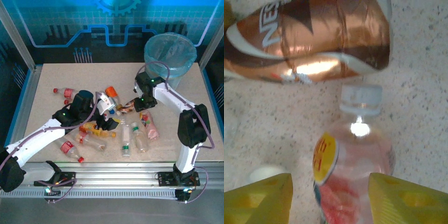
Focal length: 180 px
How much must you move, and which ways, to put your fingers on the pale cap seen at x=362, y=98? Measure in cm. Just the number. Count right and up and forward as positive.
(2.2, 2.7, 4.8)
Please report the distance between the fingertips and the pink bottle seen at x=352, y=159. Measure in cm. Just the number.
3.5
